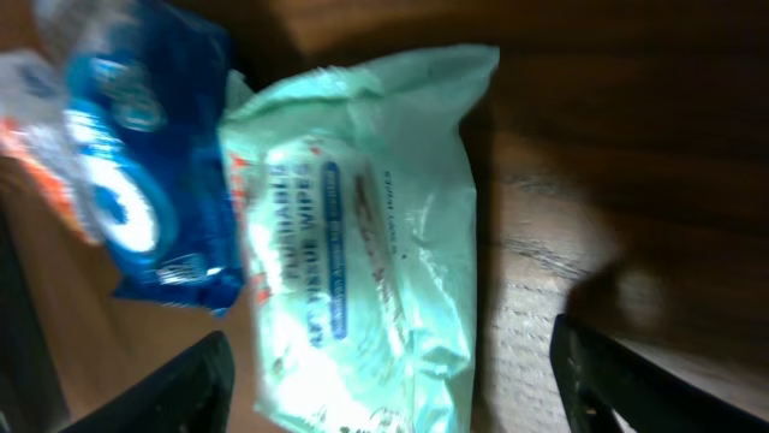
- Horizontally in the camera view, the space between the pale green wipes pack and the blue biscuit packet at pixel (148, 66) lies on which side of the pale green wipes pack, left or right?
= left
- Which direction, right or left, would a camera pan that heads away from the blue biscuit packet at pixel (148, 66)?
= right
